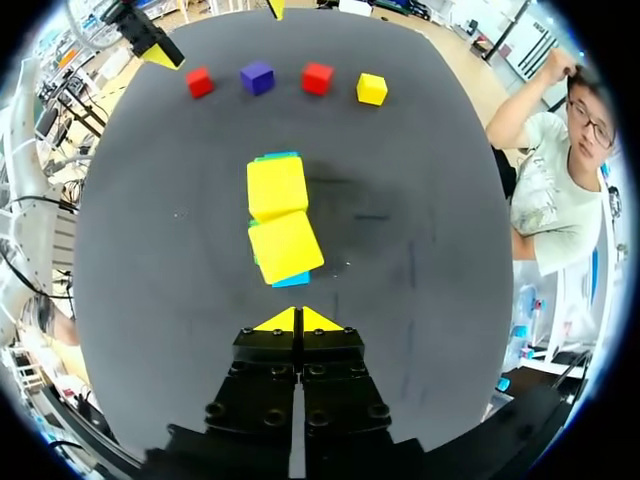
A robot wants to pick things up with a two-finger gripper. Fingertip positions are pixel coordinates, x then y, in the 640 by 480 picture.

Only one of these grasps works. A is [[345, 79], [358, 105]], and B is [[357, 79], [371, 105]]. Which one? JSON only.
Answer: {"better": "B", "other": "slips"}

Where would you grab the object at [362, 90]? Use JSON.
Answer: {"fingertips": [[349, 87], [389, 97]]}

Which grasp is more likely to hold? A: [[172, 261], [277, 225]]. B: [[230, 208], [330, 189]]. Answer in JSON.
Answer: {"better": "B", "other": "finger_hits_object"}

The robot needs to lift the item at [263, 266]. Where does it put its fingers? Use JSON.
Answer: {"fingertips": [[240, 234], [324, 217]]}

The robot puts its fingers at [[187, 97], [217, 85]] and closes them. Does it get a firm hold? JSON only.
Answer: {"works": true}

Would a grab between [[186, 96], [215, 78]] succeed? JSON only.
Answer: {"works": true}

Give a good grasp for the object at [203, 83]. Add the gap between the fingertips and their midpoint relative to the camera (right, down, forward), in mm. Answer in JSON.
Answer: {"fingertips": [[185, 95], [219, 79]], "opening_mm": 52, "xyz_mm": [-146, -202, 213]}

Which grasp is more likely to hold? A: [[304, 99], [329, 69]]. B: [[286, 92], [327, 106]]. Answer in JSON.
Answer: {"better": "A", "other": "misses"}

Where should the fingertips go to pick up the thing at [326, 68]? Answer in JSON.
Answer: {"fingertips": [[298, 77], [338, 89]]}

